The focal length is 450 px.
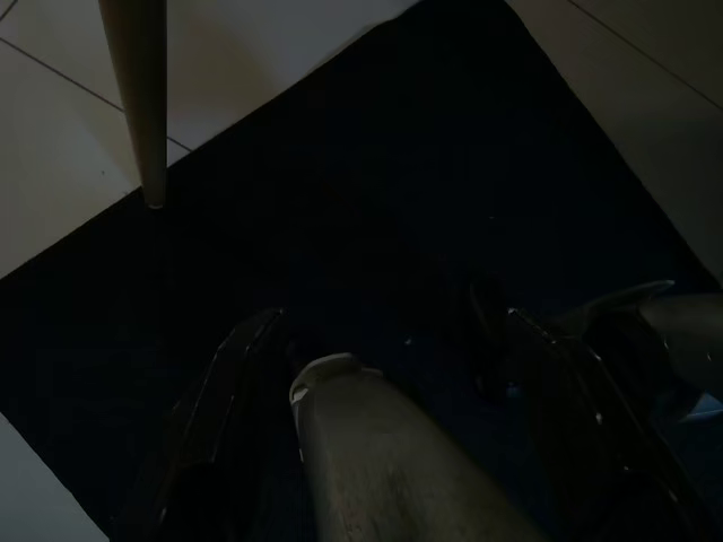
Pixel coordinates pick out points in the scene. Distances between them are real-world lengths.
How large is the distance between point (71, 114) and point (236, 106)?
0.226 metres

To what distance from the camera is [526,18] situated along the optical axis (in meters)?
0.792

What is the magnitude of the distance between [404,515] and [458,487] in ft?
0.064

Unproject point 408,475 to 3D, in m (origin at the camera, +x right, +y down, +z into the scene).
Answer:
(0.013, 0.060, 0.131)

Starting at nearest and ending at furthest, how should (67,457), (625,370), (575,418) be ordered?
(575,418) → (625,370) → (67,457)

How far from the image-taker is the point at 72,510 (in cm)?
54.9

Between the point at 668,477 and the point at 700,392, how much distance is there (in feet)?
1.070

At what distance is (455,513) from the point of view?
11.8cm

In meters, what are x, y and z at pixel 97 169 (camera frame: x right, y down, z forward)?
(-0.371, -0.143, 0.613)

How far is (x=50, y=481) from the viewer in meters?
0.547

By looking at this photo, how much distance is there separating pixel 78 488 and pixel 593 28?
113.3 centimetres

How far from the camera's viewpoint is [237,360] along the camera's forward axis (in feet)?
0.263

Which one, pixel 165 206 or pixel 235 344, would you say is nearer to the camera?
pixel 235 344

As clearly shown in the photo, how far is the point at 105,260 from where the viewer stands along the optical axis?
1.972 feet

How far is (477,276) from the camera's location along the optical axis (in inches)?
27.65

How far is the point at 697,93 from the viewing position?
899mm

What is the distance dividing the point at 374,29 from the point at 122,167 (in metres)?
0.451

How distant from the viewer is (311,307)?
0.653 metres

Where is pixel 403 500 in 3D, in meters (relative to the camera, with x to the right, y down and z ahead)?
(0.011, 0.064, 0.123)

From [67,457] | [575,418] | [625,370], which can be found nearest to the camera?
[575,418]

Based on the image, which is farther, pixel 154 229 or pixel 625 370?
pixel 154 229

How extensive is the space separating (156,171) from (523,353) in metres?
0.547

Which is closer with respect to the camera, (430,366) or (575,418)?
(575,418)
